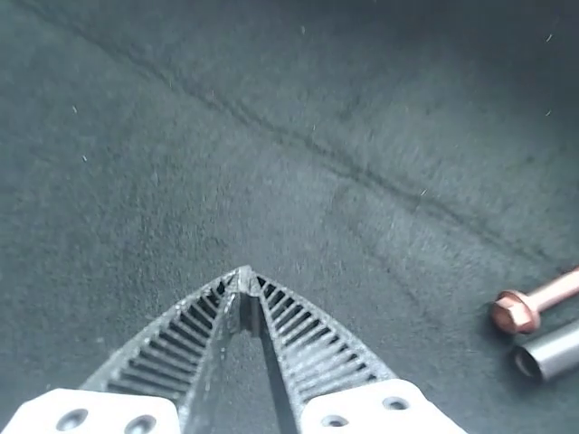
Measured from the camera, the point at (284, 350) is 9 cm away.
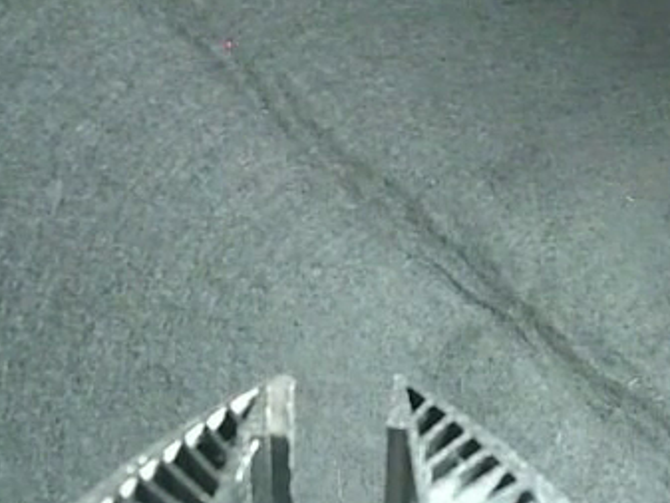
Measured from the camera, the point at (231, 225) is 22 cm away.
